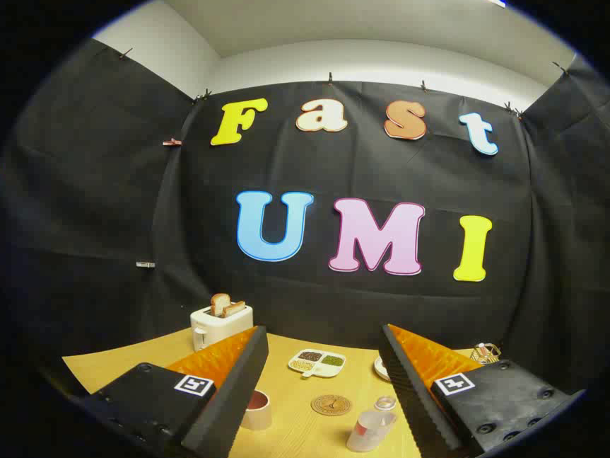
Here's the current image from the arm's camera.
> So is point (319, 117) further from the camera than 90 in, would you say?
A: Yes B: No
B
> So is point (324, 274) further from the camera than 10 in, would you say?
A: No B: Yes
B
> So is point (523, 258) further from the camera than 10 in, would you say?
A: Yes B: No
A
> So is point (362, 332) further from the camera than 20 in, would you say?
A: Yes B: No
A
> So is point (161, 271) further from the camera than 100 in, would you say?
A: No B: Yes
A
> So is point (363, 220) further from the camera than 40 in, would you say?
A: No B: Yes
A
